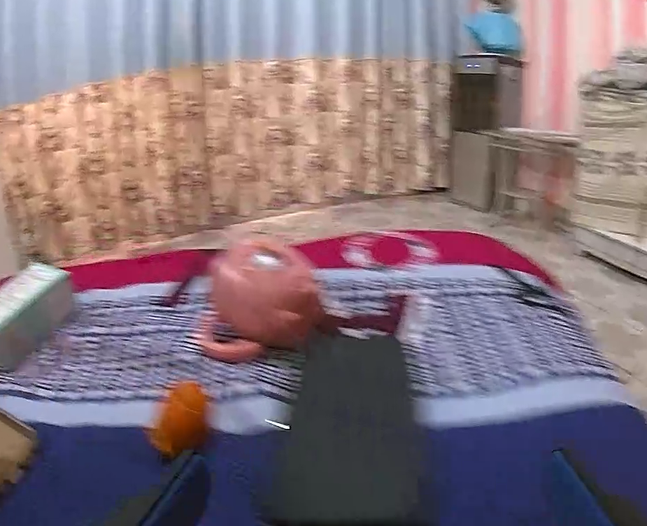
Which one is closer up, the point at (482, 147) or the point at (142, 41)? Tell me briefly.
The point at (142, 41), by the look of it.
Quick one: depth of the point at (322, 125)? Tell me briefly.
That's 2.55 metres.
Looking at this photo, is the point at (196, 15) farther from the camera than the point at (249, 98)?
No.
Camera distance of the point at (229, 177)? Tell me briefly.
2.42 metres, roughly.
